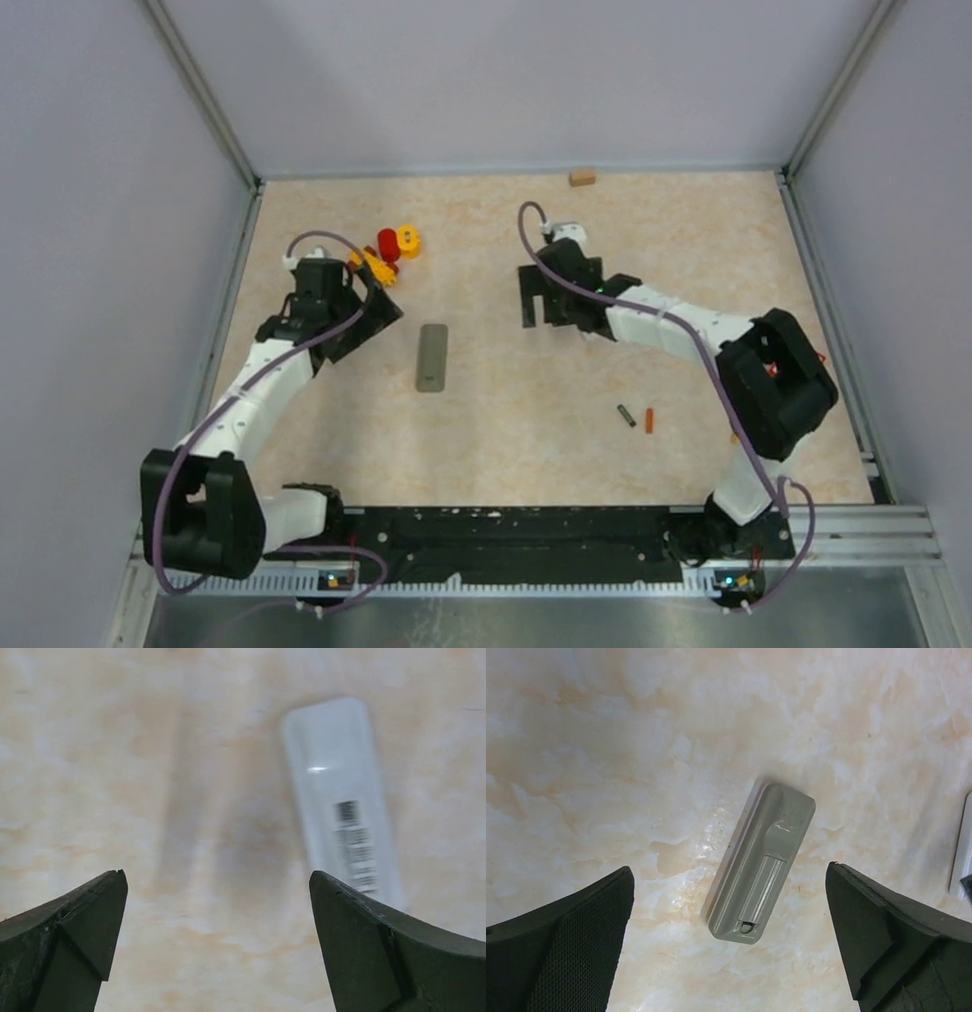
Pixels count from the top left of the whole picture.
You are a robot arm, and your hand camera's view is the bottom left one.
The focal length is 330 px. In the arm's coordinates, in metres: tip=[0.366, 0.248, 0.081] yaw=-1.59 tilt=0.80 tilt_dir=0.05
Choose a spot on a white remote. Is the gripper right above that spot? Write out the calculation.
White remote: at (342, 792)
Spot straight below the gripper: (224, 857)
Offset right in the picture ≈ 0.074 m
Offset up in the picture ≈ 0.042 m
Picture right, in the arm's axes = (cos(yaw), sin(yaw)) = (cos(-1.59), sin(-1.59)) = (-0.019, -1.000)
Picture up, in the arm's axes = (-sin(yaw), cos(yaw)) = (1.000, -0.019)
Move = offset right × picture right + offset up × picture up = 0.074 × (-0.019, -1.000) + 0.042 × (1.000, -0.019) = (0.041, -0.075) m
Target = tip + move = (0.366, 0.248) + (0.041, -0.075) = (0.407, 0.173) m
Length of the move = √(0.041² + (-0.075)²) = 0.085 m
Lined up (within 0.02 m)? 0.085 ≥ 0.02, so no
